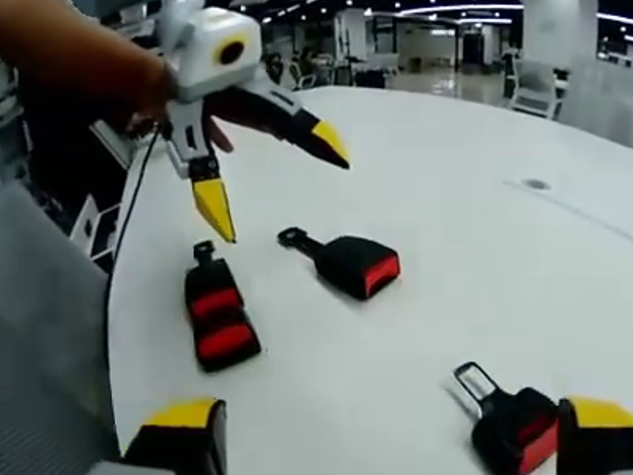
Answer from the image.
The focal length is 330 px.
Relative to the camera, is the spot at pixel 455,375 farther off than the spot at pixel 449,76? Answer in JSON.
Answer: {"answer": false}
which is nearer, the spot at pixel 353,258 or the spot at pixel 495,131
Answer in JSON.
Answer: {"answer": "spot at pixel 353,258"}
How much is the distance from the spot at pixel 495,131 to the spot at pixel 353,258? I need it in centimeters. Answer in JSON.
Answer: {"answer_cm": 65.8}
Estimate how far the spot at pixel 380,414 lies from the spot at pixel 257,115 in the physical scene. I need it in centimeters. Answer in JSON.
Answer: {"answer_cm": 25.4}
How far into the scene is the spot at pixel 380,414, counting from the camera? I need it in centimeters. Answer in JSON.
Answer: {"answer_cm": 18.7}
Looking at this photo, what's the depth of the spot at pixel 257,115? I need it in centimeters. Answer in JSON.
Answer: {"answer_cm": 27.6}
